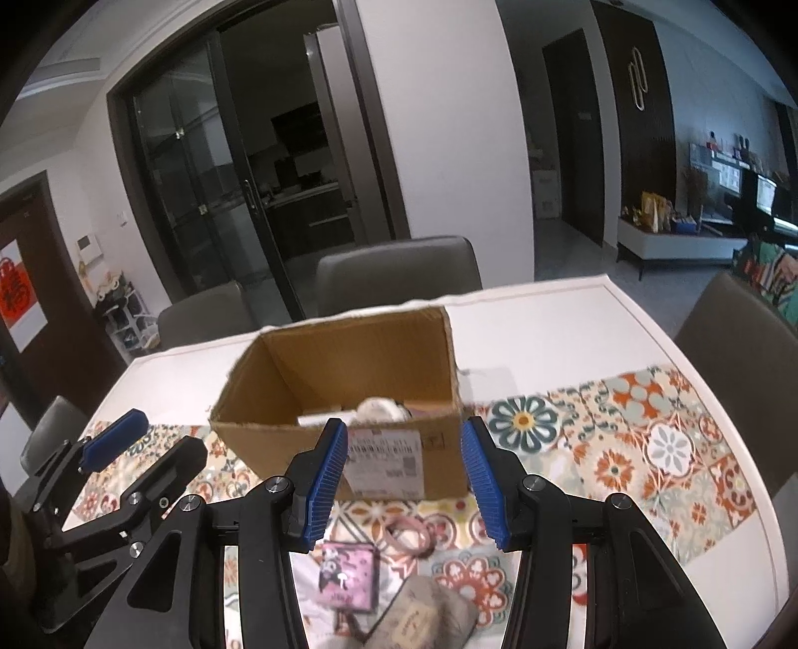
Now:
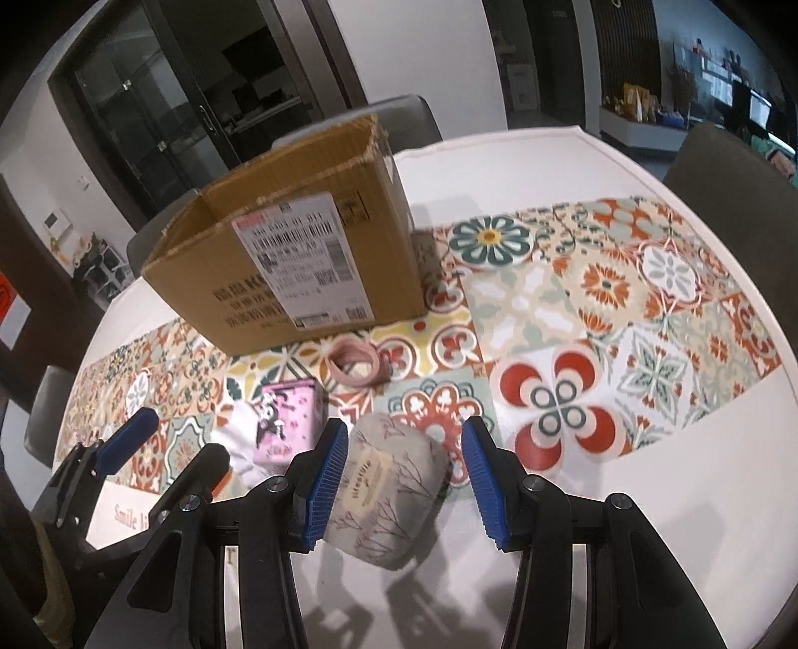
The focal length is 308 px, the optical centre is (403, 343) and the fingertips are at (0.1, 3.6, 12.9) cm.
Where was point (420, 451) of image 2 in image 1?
[460, 610]
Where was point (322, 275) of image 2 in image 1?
[392, 472]
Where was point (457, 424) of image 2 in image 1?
[485, 586]
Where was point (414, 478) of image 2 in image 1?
[454, 627]
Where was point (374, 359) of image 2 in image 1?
[422, 532]
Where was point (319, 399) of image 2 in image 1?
[374, 558]
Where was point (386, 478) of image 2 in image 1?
[431, 624]
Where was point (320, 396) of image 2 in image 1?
[374, 555]
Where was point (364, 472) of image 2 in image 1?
[412, 618]
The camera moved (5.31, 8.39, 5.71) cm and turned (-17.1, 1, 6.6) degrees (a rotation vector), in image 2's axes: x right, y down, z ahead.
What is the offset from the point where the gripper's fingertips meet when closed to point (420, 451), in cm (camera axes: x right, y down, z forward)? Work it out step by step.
Same point in image 1: (460, 610)
Lens distortion: too large to triangulate
Estimated depth ≈ 17.4 cm
Right of the camera ≈ 1.0 cm
Down from the camera ≈ 6.3 cm
From the fingertips = (right, down, depth) - fingertips = (1.0, 6.3, 17.4) - (0.1, 3.6, 12.9) = (0.9, 2.7, 4.5) cm
Between the fingers? no
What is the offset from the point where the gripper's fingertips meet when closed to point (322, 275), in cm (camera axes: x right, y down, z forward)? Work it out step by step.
Same point in image 1: (392, 472)
Lens distortion: too large to triangulate
Estimated depth ≈ 21.7 cm
Right of the camera ≈ -5.9 cm
Down from the camera ≈ -5.0 cm
From the fingertips = (right, down, depth) - fingertips = (-5.9, -5.0, 21.7) - (0.1, 3.6, 12.9) = (-6.0, -8.6, 8.8) cm
Between the fingers? no
